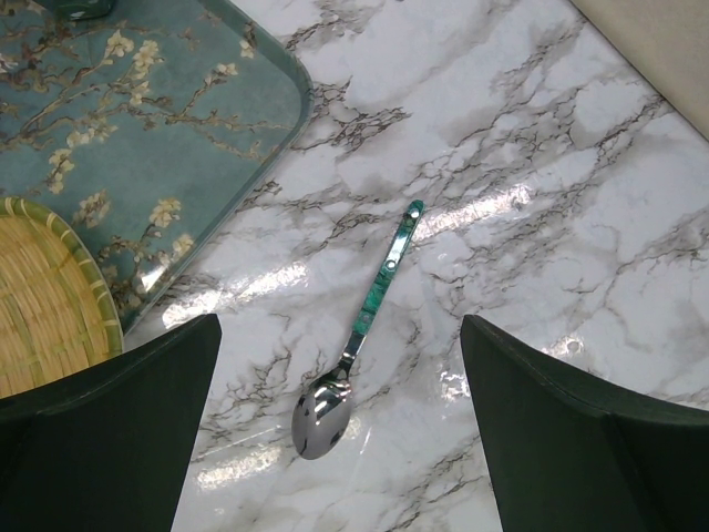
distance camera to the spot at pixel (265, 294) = 0.34 m
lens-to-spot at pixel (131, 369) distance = 0.10 m
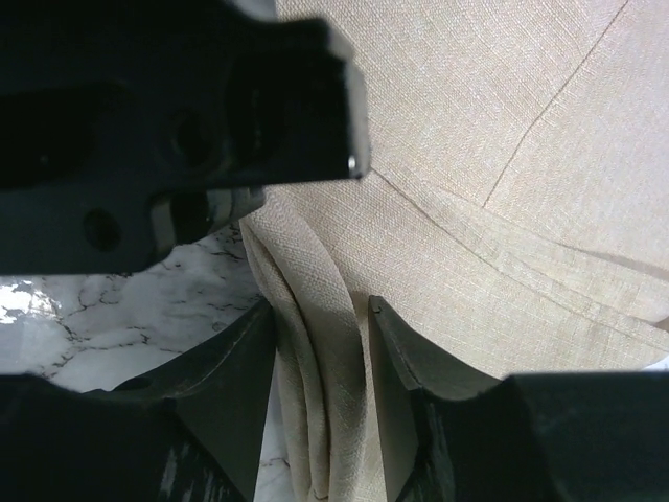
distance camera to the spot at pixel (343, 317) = 0.14 m
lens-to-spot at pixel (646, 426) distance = 0.03 m
